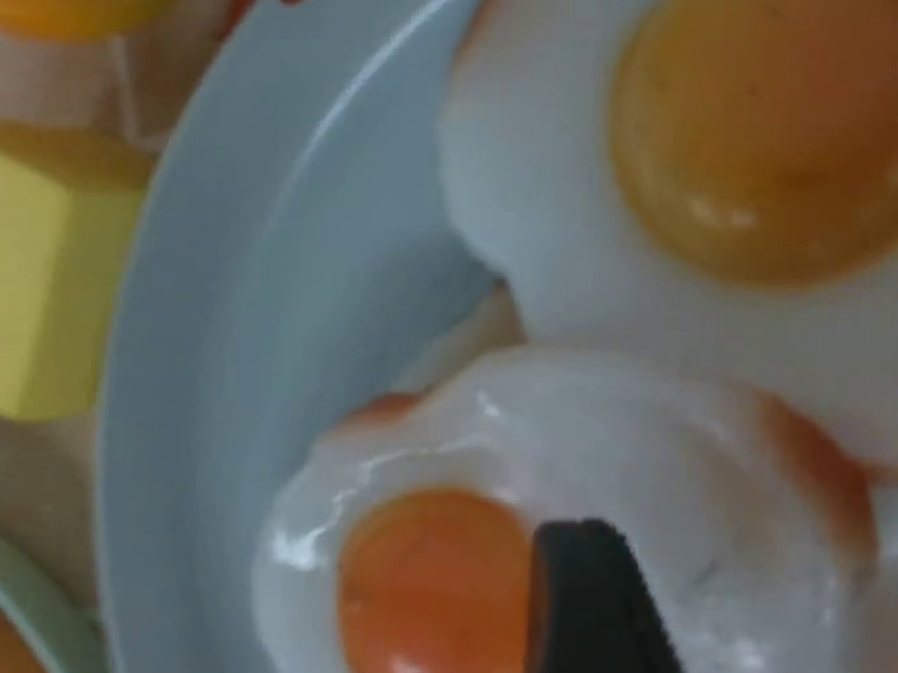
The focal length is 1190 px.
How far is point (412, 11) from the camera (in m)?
0.16
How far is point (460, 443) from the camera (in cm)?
14.7
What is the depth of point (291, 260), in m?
0.17
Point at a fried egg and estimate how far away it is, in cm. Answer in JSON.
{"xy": [564, 436], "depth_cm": 13.9}
